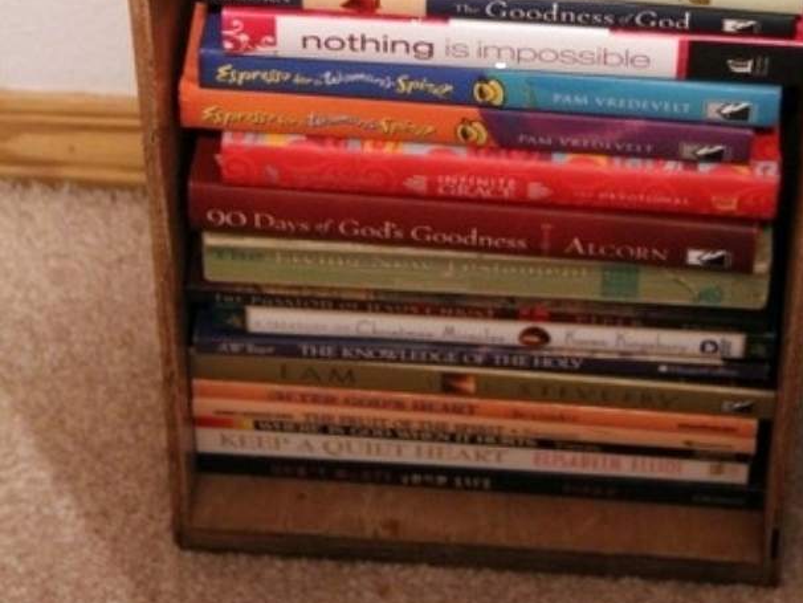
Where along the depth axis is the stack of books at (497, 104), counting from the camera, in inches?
about 45.3 in

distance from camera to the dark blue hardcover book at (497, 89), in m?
about 1.145 m

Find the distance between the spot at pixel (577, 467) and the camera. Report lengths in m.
about 1.296 m

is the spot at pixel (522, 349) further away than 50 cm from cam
yes

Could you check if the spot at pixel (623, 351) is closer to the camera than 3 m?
yes

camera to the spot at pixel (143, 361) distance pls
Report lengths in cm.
about 138.2 cm

